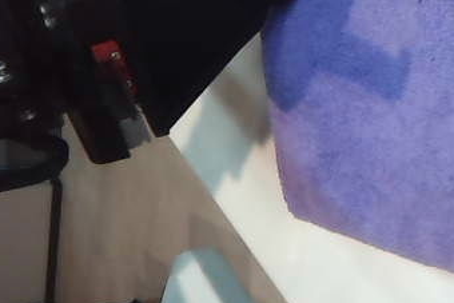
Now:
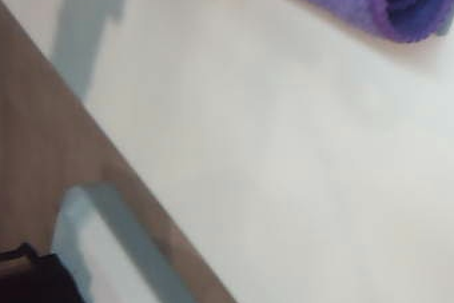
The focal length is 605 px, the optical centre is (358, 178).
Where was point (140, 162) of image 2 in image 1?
[253, 237]
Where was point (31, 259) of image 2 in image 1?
out of view
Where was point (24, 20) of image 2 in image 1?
hidden
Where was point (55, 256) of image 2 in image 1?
out of view
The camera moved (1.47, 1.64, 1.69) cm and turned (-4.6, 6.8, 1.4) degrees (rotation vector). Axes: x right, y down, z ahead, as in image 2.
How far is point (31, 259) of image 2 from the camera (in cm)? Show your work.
Same point in image 1: out of view, so can't triangulate
Depth by eye ~ 42.3 cm
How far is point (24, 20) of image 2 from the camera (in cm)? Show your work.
Same point in image 1: hidden, so can't triangulate
Depth by eye ~ 38.3 cm
